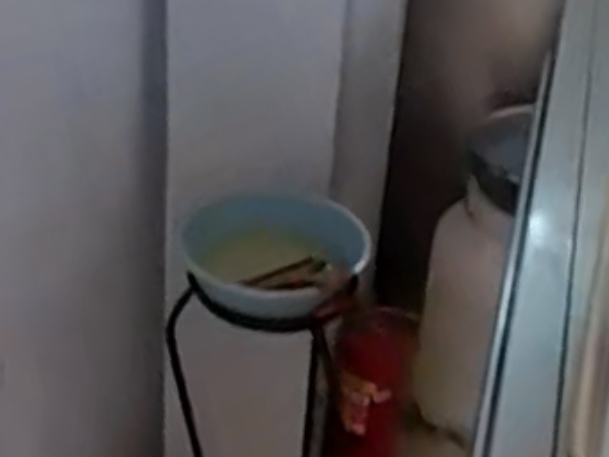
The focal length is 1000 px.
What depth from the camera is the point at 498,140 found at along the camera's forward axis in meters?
1.84

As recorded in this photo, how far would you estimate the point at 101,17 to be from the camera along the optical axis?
1.57 metres

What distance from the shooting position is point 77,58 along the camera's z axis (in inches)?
64.08

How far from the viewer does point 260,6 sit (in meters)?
1.48

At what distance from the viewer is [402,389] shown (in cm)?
179.0

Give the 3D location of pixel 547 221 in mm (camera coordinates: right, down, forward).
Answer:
(234, -7, 975)

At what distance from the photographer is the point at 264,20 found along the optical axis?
1.49 m

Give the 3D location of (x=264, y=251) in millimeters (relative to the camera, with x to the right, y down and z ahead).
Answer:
(-53, 30, 1309)

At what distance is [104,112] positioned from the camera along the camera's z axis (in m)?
1.69

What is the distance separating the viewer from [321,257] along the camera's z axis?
4.257 ft

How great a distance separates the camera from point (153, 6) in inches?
61.16
